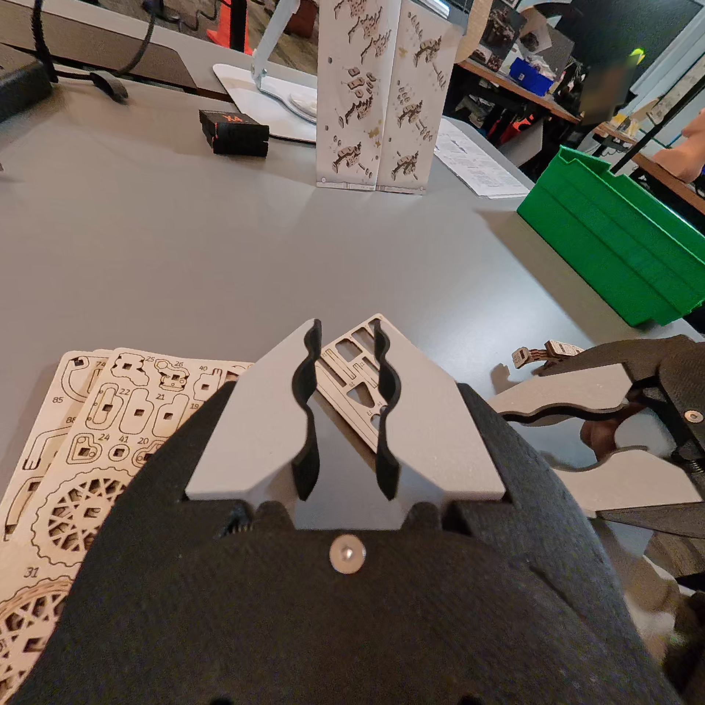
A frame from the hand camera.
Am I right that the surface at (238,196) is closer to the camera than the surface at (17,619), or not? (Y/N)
N
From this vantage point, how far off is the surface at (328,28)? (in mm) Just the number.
263
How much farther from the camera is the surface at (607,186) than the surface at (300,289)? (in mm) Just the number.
180
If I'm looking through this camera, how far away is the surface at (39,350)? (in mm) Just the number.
145
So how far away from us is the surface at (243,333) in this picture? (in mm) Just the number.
192
